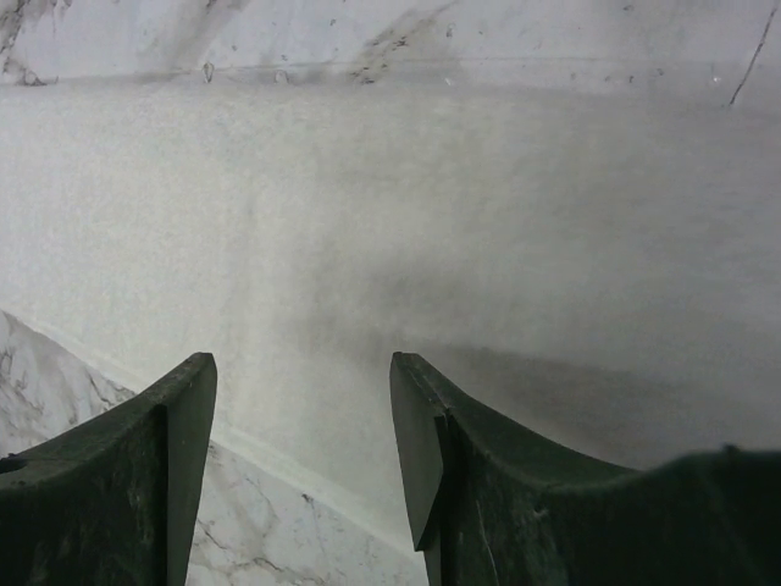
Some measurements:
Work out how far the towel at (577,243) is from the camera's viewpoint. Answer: around 135 mm
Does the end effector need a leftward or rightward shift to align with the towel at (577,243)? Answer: right
